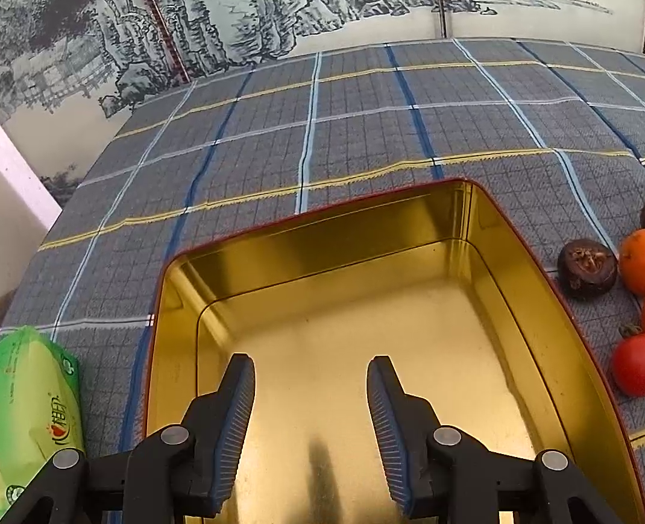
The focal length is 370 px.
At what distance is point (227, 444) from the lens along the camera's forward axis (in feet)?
0.259

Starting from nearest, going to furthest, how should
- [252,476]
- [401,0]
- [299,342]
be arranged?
[252,476] → [299,342] → [401,0]

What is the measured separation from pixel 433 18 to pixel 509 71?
281 mm

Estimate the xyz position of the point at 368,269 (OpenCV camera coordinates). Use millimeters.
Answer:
(27, 4, 218)

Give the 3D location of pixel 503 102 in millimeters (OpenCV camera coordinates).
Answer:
(185, -163, 321)

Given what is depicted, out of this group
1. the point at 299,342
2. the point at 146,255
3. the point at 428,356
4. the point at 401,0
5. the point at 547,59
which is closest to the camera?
the point at 428,356

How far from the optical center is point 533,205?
0.228 metres

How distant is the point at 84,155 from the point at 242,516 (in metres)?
0.847

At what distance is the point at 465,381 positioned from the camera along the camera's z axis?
0.544 feet

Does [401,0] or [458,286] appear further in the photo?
[401,0]

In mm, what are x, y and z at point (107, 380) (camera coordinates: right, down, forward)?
(-140, 77, 204)

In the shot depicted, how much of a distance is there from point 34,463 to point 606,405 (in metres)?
0.258

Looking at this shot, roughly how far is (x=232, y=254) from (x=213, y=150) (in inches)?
8.25

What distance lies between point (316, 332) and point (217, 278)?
0.210 ft

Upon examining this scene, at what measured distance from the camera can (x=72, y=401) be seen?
180 millimetres

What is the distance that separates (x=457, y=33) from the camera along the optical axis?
1.860 ft

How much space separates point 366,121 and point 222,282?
218 millimetres

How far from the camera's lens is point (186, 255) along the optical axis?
18.9cm

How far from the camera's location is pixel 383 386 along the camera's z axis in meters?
0.102

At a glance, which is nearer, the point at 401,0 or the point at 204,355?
the point at 204,355

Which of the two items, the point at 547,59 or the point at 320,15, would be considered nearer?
the point at 547,59

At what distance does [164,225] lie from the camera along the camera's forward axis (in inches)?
11.60

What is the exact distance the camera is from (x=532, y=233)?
0.697 ft
